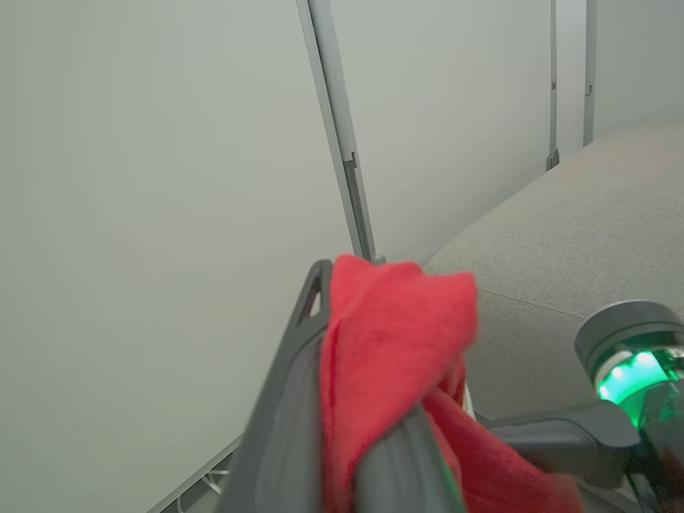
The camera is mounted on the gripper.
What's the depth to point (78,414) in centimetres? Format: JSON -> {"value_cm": 48.5}
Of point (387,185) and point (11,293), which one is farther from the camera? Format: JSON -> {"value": "point (387,185)"}
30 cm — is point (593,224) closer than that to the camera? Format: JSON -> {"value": false}
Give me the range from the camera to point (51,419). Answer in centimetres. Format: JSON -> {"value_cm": 46.4}
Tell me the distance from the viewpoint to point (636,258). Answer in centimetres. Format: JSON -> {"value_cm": 41.7}
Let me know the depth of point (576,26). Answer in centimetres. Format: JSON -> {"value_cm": 115.2}
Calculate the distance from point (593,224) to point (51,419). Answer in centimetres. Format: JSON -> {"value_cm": 81.3}
